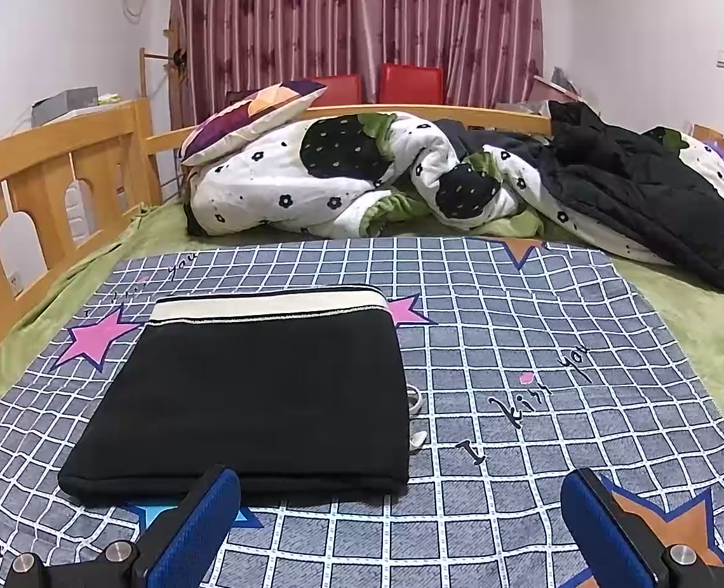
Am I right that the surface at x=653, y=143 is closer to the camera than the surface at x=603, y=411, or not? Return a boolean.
false
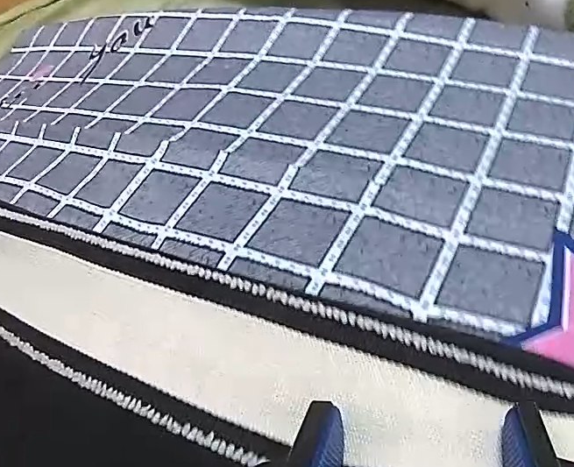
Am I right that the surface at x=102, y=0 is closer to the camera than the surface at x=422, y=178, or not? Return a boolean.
false
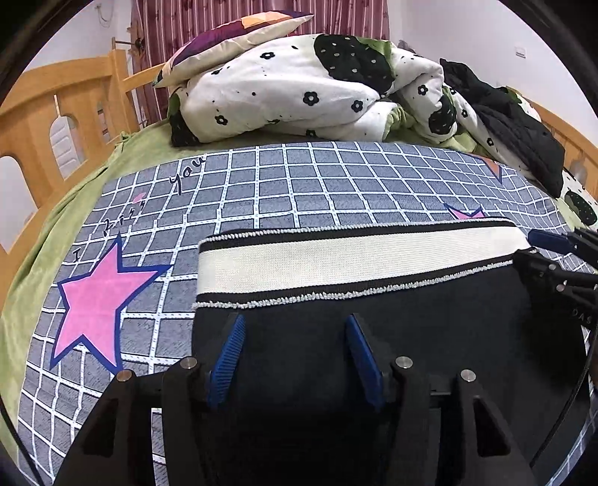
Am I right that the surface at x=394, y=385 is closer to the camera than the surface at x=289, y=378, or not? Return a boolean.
true
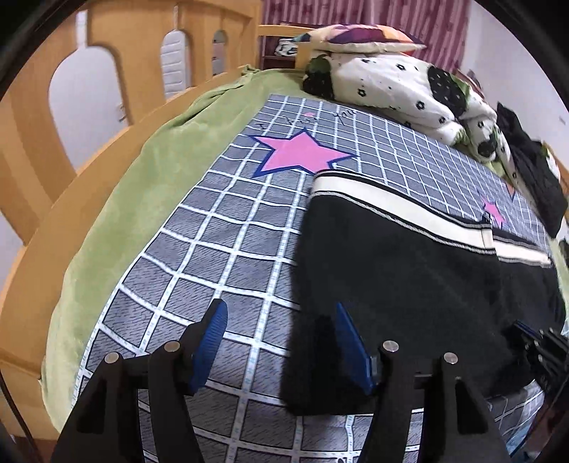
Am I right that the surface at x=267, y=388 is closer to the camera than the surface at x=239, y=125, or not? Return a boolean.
true
